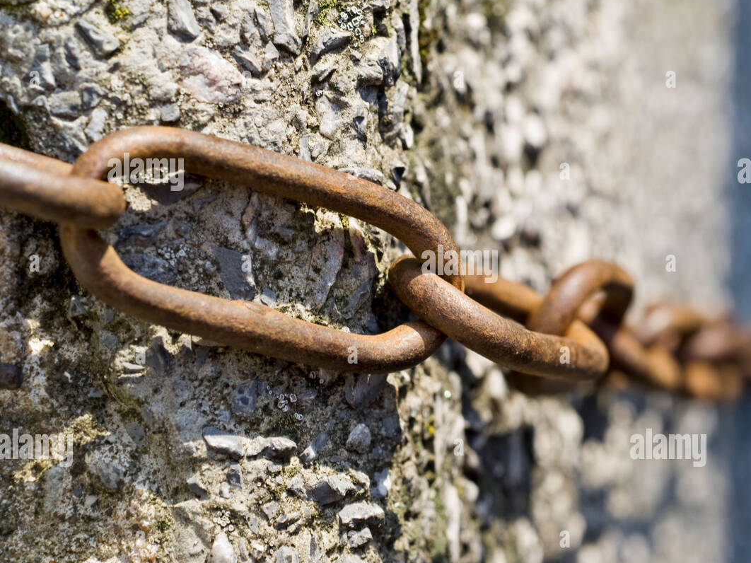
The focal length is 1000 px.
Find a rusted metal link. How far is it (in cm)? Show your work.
Position in the image: (497, 328)
Edge pixels: (389, 277), (602, 373)
Size in the image = √((602 − 389)² + (373 − 277)²) = 234 px
Physical size ≈ 3.2 cm
Depth = focal length × physical size ÷ size in the image = 1000 × 3.2 ÷ 234 = 13.7 cm
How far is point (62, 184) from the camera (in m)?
0.12
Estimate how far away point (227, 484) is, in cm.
13.4
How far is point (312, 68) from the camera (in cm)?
13.9
